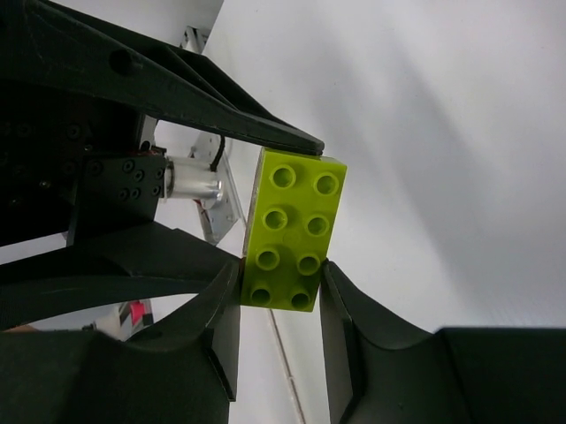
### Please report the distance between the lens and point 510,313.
I'd estimate 227mm.

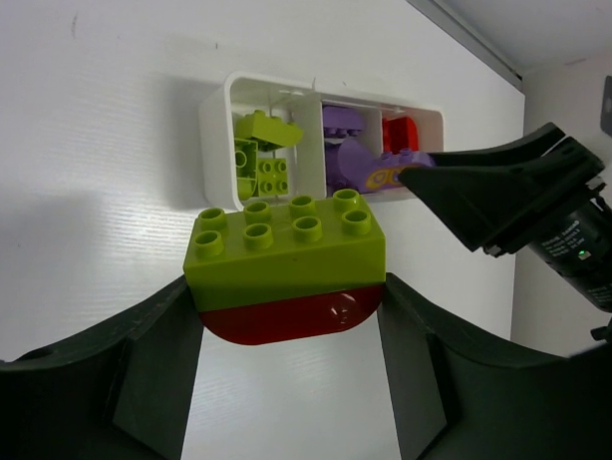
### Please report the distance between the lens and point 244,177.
I'd estimate 316mm.

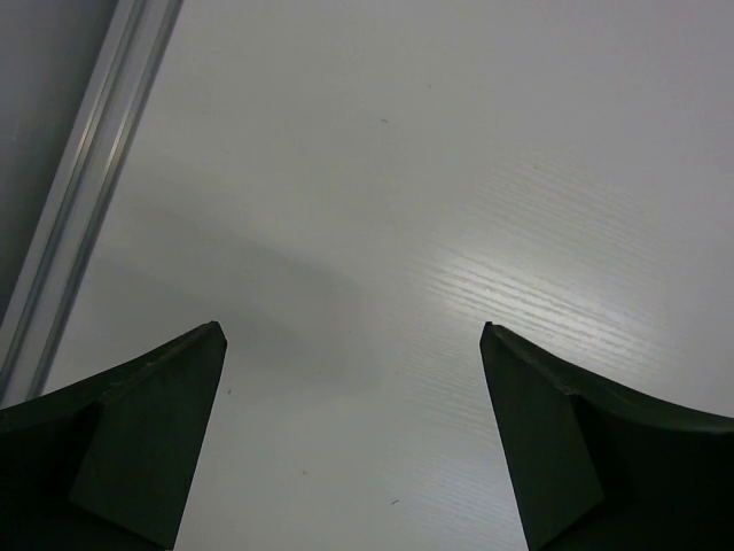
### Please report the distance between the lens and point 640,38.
I'd estimate 286mm.

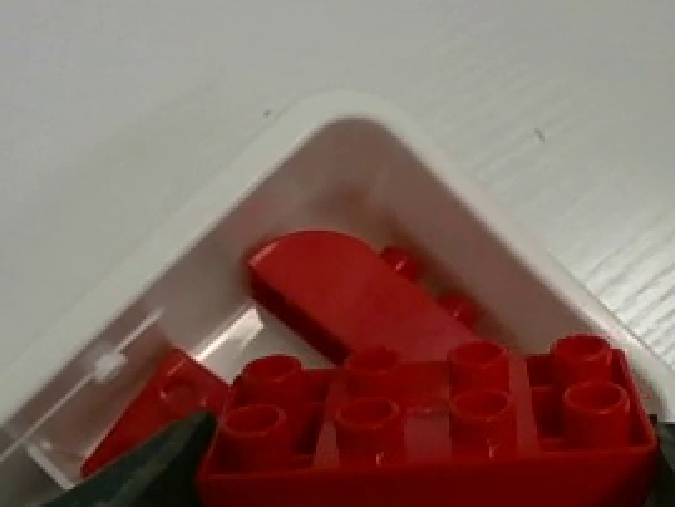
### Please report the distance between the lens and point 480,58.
I'd estimate 250mm.

